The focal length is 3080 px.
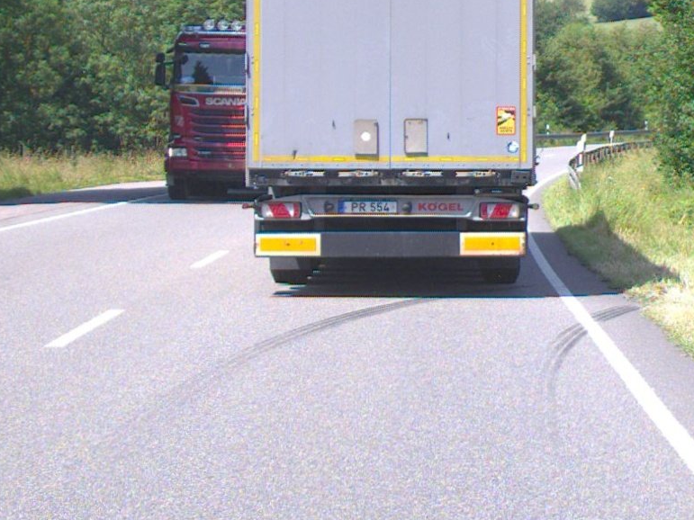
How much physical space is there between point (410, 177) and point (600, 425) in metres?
10.8

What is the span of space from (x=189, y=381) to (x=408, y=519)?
6.39m

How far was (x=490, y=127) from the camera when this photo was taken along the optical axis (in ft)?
85.5

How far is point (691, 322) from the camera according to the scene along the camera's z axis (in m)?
23.0

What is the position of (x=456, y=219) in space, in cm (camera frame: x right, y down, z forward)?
(102, -37, 2870)

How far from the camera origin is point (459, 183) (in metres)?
29.6

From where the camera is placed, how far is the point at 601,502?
490 inches

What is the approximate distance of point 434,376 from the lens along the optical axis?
18.4 meters

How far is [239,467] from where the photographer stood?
13.6 m

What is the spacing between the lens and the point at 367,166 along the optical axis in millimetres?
26115

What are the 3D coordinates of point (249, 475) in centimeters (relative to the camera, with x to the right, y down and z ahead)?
(-41, 92, 1329)

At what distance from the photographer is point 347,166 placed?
26.1 metres

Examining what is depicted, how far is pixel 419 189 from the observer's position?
29635 mm

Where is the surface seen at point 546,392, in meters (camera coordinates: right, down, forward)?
(1.13, 0.75, 17.39)
